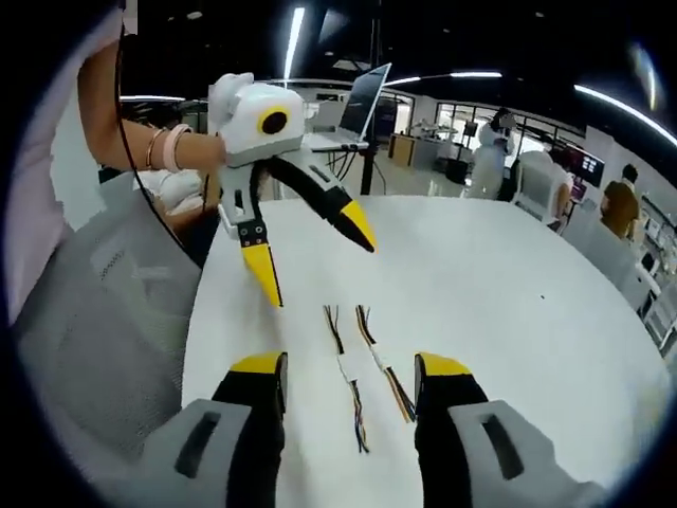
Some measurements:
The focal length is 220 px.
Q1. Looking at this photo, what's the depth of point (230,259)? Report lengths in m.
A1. Depth: 0.344 m.

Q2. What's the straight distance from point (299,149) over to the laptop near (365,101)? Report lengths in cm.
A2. 48.6 cm

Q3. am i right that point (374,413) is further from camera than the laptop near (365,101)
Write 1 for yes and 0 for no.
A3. 0

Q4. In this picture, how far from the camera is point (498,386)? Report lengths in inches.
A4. 7.2 in from the camera.

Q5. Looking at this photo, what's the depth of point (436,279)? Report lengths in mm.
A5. Somewhere near 343 mm.

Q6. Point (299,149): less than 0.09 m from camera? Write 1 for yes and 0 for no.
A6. 0

